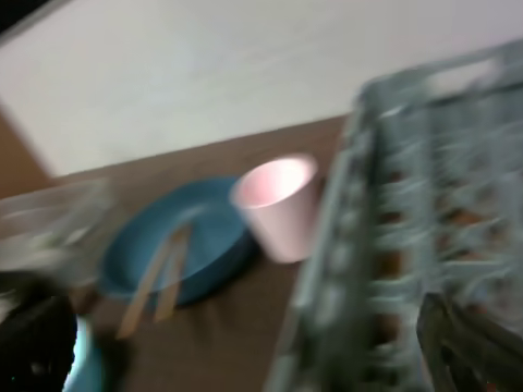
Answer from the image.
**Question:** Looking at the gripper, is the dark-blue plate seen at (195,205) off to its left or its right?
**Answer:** Left, that's it.

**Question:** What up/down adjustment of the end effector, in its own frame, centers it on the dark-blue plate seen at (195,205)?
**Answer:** You'd move 5.9 in down.

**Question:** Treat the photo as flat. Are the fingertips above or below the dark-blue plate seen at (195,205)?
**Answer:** In the photo, the fingertips are below the dark-blue plate seen at (195,205).

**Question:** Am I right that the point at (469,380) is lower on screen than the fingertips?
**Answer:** Yes.

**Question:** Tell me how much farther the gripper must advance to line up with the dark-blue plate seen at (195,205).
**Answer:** 14.8 in in the pointing direction.

